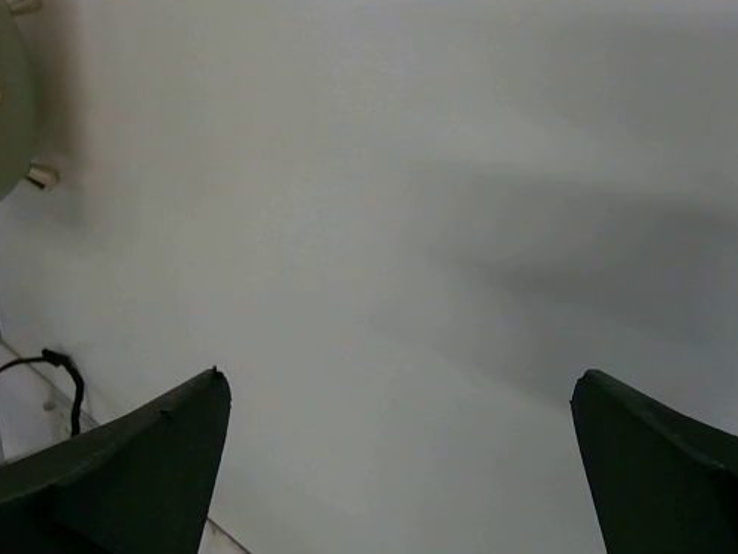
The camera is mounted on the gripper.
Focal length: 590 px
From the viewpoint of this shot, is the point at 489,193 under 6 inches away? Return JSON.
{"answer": false}

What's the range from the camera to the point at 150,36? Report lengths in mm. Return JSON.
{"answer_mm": 427}

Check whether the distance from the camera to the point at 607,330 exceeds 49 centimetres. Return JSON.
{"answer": false}

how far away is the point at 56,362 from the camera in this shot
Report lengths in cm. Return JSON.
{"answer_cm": 65.4}

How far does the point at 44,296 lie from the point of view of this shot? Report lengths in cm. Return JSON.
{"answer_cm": 67.1}

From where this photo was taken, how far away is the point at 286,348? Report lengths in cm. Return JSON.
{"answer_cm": 38.8}

